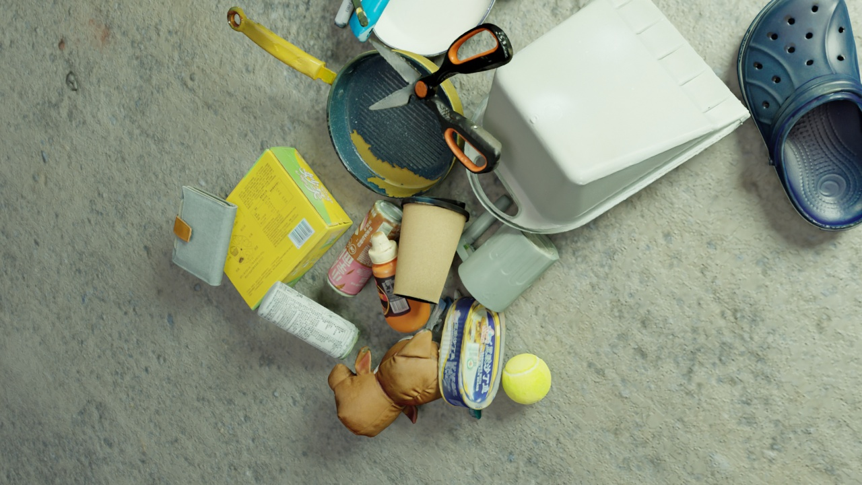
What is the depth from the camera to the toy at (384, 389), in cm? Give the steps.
Opposite edges: (328, 384), (438, 353)
Physical span across the view ≈ 16.3 cm
Span in the image = √((438 - 328)² + (384 - 353)²) = 114 px
Focal length ≈ 620 px
Depth = focal length × physical span / span in the image = 620 × 16.3 / 114 = 88.6 cm
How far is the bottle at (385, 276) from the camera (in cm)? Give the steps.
Opposite edges: (371, 236), (422, 328)
Physical span across the view ≈ 14.5 cm
Span in the image = √((422 - 371)² + (328 - 236)²) = 105 px
Depth = focal length × physical span / span in the image = 620 × 14.5 / 105 = 85.6 cm
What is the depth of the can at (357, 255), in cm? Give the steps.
Opposite edges: (396, 205), (337, 293)
Physical span across the view ≈ 15.3 cm
Span in the image = √((396 - 337)² + (293 - 205)²) = 106 px
Depth = focal length × physical span / span in the image = 620 × 15.3 / 106 = 89.5 cm
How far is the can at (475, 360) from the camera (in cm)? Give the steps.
Opposite edges: (472, 297), (463, 407)
Physical span across the view ≈ 14.5 cm
Span in the image = √((472 - 463)² + (407 - 297)²) = 110 px
Depth = focal length × physical span / span in the image = 620 × 14.5 / 110 = 81.7 cm
